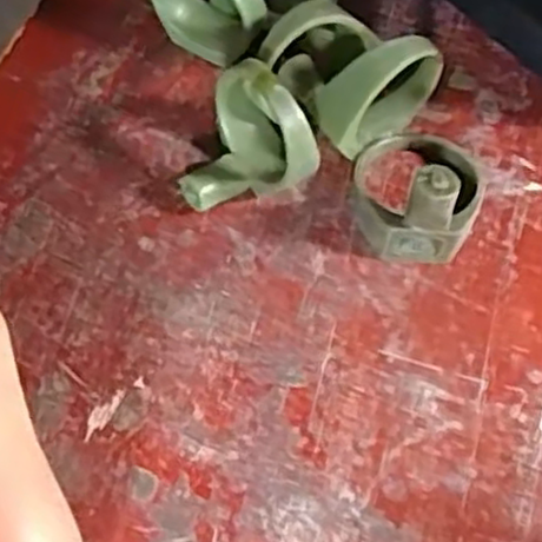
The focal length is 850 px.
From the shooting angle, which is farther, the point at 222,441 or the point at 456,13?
the point at 456,13

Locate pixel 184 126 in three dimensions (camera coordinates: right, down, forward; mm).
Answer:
(-19, -32, 189)

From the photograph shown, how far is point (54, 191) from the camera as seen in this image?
7.17 inches

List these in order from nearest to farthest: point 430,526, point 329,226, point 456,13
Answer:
1. point 430,526
2. point 329,226
3. point 456,13

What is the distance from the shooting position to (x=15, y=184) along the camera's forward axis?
18.2 centimetres

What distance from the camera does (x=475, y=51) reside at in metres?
0.198

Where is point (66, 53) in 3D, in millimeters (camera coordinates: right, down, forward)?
(-47, -50, 194)

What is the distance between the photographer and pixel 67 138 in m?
0.186

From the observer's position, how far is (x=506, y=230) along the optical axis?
17.9 centimetres

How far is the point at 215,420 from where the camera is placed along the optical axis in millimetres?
164

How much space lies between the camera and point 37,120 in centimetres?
18.8

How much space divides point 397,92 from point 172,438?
3.47 inches

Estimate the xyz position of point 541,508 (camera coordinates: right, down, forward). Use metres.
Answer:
(0.049, 0.043, 0.159)

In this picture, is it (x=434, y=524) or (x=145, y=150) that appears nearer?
(x=434, y=524)

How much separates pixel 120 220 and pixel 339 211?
4.6cm

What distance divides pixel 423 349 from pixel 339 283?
0.069 ft

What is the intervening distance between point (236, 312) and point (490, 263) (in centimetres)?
5.3

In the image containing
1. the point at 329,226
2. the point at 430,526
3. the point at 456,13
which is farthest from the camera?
the point at 456,13

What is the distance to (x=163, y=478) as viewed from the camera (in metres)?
0.159

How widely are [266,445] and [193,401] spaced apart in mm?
16

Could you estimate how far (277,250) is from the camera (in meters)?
0.177

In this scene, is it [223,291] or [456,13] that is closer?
[223,291]

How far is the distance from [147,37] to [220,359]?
0.259 ft
